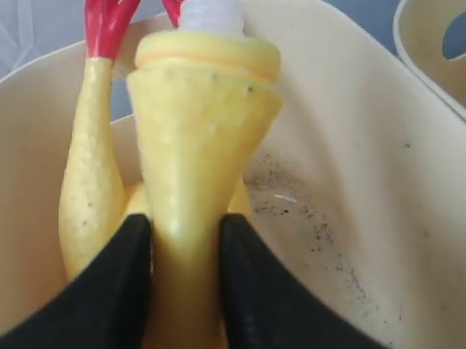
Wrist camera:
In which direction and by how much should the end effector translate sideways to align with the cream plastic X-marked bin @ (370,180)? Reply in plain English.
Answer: The sideways correction needed to align the end effector with the cream plastic X-marked bin @ (370,180) is 3.1 inches to the right.
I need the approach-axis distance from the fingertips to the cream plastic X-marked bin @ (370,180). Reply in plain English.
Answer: For the fingertips to be even with the cream plastic X-marked bin @ (370,180), the arm must advance 3.2 inches.
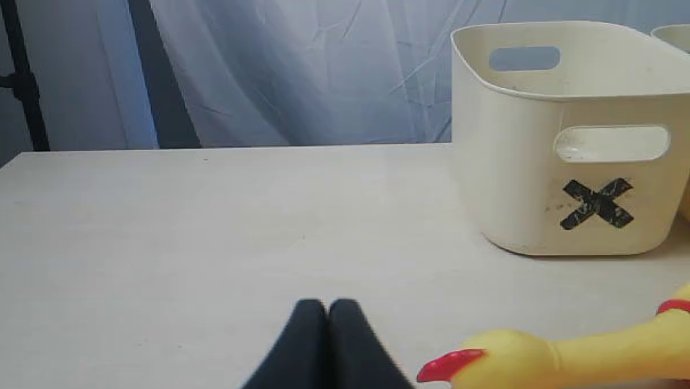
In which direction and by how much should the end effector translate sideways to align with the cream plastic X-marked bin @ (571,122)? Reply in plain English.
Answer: The sideways correction needed to align the end effector with the cream plastic X-marked bin @ (571,122) is 6.9 inches to the right.
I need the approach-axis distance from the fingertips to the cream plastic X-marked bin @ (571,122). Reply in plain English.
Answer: For the fingertips to be even with the cream plastic X-marked bin @ (571,122), the arm must advance 11.5 inches.
